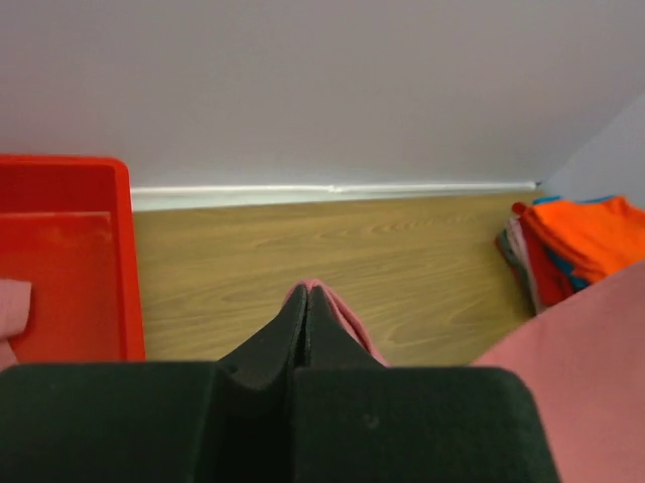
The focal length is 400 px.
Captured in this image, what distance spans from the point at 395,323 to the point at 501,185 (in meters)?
0.478

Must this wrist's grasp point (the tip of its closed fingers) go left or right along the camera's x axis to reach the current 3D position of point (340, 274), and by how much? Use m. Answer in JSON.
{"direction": "right", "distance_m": 0.027}

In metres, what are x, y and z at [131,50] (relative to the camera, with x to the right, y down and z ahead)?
(-0.186, -0.188, 0.375)

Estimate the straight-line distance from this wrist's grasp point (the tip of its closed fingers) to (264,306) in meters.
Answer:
0.341

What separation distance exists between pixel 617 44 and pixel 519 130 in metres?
0.177

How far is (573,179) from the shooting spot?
86.4 cm

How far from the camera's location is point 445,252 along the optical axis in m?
0.650

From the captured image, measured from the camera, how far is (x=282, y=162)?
22.50 inches

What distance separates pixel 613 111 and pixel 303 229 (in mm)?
667

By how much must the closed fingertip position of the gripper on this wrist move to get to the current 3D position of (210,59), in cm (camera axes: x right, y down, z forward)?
(-11.4, -21.3, 25.9)

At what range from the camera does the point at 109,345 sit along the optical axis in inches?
15.36

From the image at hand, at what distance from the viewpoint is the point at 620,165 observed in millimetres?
784

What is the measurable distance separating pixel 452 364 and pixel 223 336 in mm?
300

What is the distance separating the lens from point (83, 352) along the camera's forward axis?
37.9 cm

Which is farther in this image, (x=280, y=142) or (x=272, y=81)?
(x=280, y=142)

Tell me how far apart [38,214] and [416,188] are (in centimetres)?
57.1

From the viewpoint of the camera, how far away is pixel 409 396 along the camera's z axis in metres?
0.033

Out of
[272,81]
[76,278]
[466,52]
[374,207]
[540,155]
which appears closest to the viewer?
[76,278]

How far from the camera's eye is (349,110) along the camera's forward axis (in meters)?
0.531

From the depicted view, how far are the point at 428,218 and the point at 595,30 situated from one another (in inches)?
14.06

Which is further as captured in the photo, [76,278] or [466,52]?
[466,52]

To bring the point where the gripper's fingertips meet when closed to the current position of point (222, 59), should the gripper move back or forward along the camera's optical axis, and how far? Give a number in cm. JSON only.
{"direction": "forward", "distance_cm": 26.3}

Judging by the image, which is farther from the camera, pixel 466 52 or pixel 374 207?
pixel 374 207

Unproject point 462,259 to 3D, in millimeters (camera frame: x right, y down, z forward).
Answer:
(227, 21, 654)

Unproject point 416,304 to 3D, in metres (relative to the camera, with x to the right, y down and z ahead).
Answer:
(0.130, 0.083, 0.563)

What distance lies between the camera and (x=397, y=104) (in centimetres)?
55.2

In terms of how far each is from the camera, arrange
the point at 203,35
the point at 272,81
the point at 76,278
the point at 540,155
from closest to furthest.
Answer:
the point at 203,35 → the point at 76,278 → the point at 272,81 → the point at 540,155
